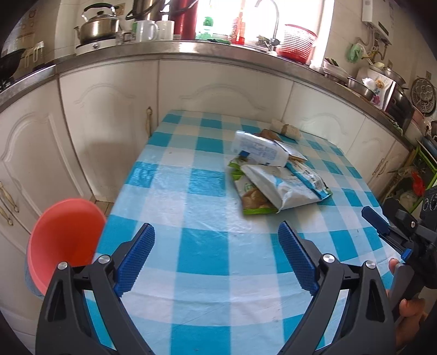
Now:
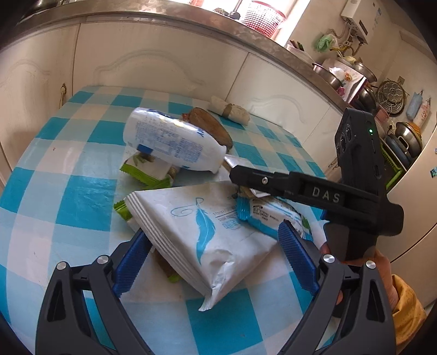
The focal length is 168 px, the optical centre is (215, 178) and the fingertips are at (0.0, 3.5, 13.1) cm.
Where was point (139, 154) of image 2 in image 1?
[239, 157]
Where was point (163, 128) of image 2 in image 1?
[255, 141]
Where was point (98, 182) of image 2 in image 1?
[212, 172]
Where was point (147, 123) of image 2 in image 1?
[246, 138]
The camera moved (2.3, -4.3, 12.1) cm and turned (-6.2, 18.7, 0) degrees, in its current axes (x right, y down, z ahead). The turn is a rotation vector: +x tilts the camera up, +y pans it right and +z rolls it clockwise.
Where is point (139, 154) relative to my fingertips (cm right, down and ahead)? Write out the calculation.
In image 1: (239, 157)
Lens distortion: too large to triangulate
Depth by eye ≈ 15.4 cm
Right of the camera ≈ -7.6 cm
Down from the camera ≈ -2.4 cm
Offset = (right, down, depth) - fingertips = (-7.6, -2.4, 15.4) - (0.0, 3.5, 13.1) = (-7.6, -5.9, 2.3) cm
Between the fingers? no
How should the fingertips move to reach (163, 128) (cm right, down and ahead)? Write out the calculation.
In image 1: (255, 141)
Lens distortion: too large to triangulate
Depth by eye ≈ 13.1 cm
Right of the camera ≈ -4.4 cm
Down from the camera ≈ -4.2 cm
Offset = (right, down, depth) - fingertips = (-4.4, -4.2, 13.1) - (0.0, 3.5, 13.1) = (-4.4, -7.7, 0.0) cm
Between the fingers? no
